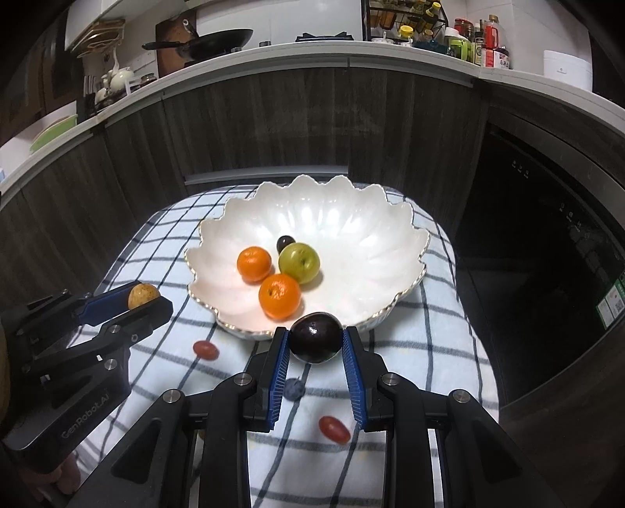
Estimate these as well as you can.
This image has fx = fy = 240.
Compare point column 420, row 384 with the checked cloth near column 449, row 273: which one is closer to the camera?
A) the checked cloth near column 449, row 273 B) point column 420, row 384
B)
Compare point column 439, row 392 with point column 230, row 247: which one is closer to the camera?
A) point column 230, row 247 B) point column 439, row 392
B)
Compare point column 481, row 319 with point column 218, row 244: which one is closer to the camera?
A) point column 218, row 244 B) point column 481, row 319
A)
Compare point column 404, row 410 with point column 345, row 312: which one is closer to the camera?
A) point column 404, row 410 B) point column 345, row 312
A)
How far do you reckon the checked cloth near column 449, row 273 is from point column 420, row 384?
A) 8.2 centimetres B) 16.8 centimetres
B)
